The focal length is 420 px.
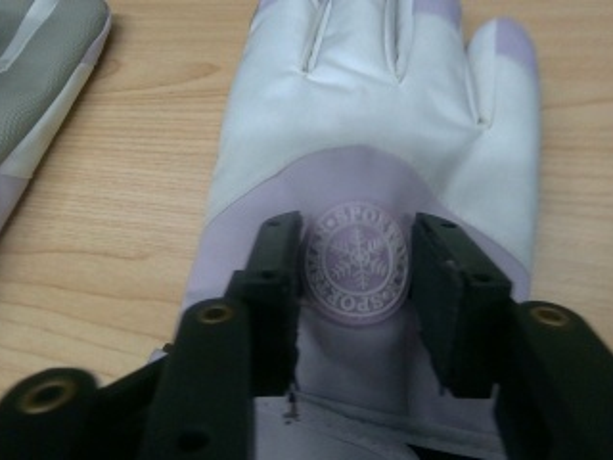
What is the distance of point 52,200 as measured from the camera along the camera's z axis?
7.00 inches

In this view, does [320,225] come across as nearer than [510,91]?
Yes

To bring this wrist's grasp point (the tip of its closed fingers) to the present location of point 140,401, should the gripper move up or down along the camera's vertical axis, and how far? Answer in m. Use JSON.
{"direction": "down", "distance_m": 0.018}

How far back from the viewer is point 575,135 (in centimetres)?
15.8

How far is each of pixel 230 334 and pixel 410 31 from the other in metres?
0.11

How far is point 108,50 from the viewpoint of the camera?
0.692ft

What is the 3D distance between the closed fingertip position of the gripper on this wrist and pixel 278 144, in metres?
0.04

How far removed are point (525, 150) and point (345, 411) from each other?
86 millimetres

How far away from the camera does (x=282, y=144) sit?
115 mm

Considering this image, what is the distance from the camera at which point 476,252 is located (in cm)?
8.2

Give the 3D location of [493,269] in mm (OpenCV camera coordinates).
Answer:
(34, 7, 75)

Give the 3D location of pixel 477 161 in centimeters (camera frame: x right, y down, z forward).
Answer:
(4.7, -1.9, 11.2)

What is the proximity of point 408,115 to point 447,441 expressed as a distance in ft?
0.26

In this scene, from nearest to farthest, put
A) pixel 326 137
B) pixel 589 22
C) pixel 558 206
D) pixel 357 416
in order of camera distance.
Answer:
pixel 357 416
pixel 326 137
pixel 558 206
pixel 589 22

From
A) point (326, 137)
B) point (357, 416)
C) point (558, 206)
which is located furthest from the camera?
point (558, 206)

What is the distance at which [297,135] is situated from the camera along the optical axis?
0.11 metres

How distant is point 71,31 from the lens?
7.54 inches

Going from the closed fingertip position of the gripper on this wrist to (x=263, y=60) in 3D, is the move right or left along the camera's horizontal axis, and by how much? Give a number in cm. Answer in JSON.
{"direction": "left", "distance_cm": 2.5}

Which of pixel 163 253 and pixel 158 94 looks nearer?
pixel 163 253

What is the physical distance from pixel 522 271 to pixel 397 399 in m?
0.05

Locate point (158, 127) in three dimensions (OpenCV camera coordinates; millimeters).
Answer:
(-66, -46, 187)

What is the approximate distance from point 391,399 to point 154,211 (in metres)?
0.12

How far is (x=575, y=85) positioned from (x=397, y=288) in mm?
136

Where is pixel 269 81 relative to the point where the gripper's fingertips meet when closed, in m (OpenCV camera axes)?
(-0.022, -0.051, 0.013)

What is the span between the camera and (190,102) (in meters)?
0.19

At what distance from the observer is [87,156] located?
0.18 meters
